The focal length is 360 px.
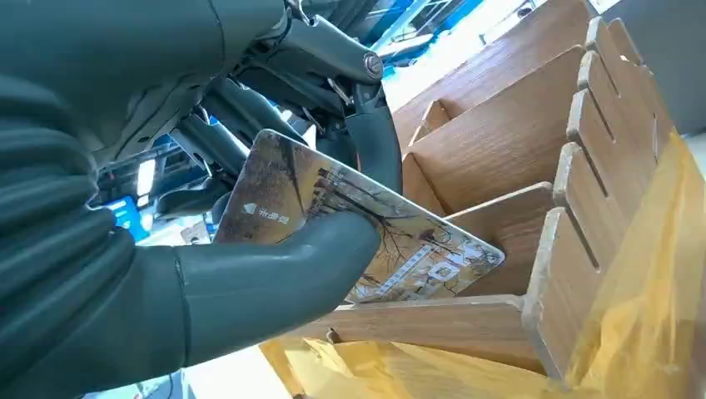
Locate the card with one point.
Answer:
[400,234]

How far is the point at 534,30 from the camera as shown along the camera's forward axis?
0.167 metres

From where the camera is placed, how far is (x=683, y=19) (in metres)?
0.250

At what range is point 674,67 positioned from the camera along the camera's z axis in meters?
0.269

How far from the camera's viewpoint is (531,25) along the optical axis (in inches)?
6.60

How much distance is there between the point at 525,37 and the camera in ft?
0.562
